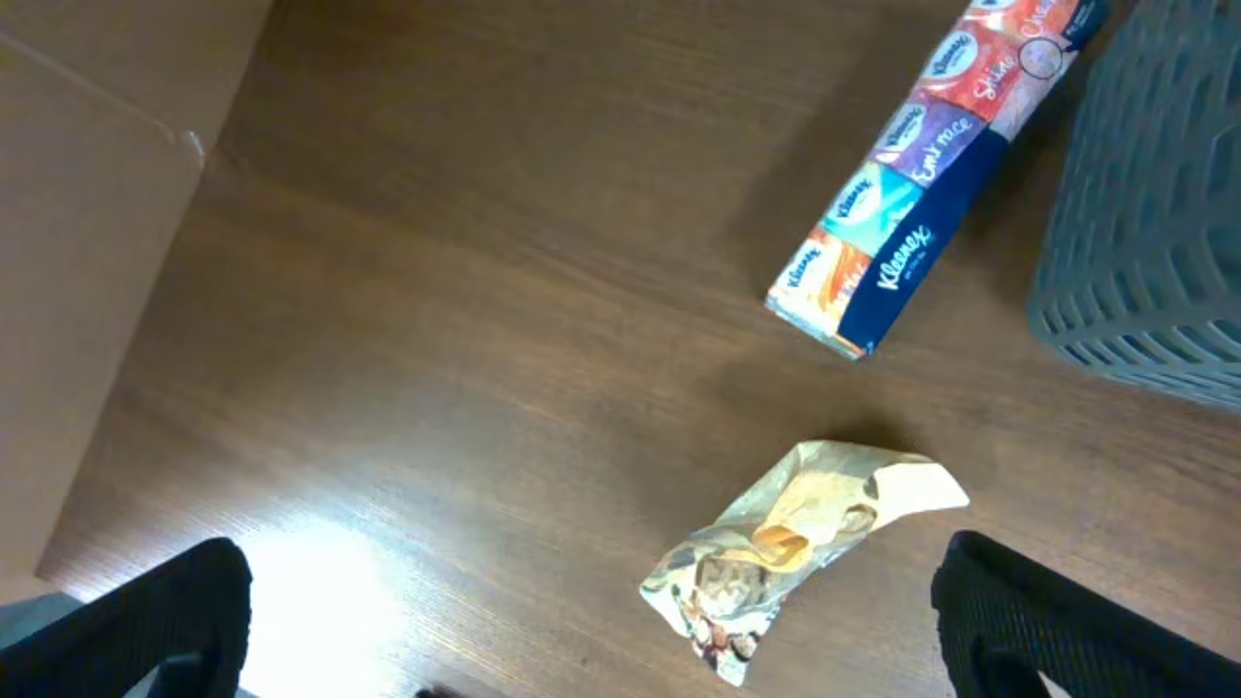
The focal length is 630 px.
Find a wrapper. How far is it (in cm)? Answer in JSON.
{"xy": [842, 487], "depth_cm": 36.6}
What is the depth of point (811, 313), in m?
0.39
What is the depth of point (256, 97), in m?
0.55
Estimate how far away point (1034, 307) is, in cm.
39.1
